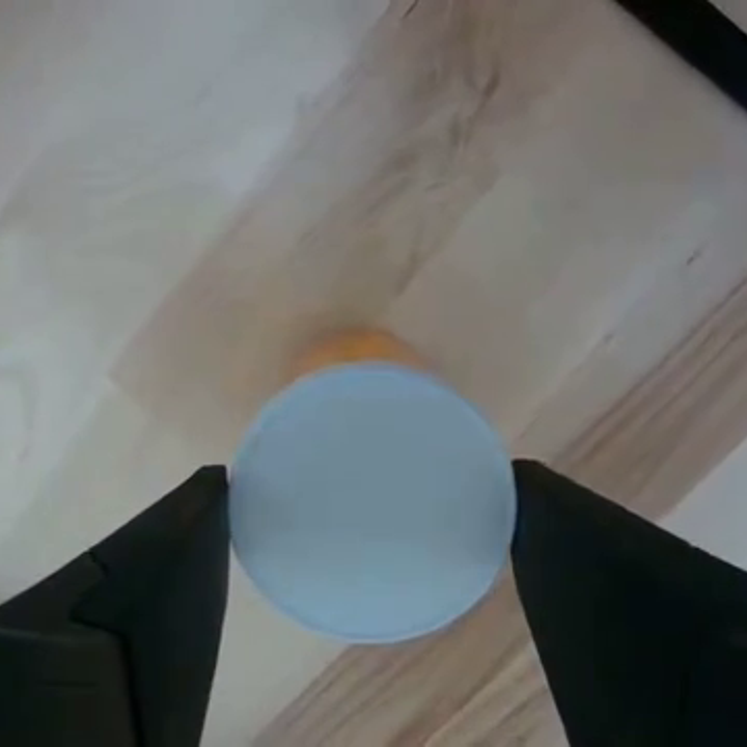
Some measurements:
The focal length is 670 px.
[INFO] the desk at (5,270) z distance from camera: 7 inches
[INFO] the upright orange bottle at (372,501) real width: 2 inches
[INFO] true distance the upright orange bottle at (372,501) to the desk at (5,270): 5 inches
[INFO] viewer distance to the upright orange bottle at (372,501): 4 inches
